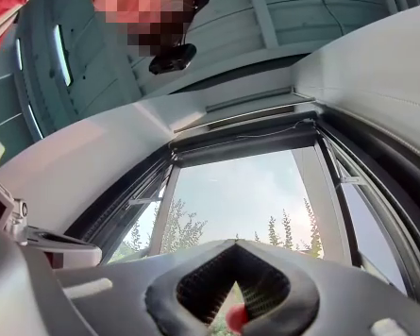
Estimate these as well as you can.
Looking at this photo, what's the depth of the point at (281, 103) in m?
0.58 m.
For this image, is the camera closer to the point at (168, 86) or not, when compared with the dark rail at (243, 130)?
No.
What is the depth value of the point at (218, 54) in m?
1.28 m.
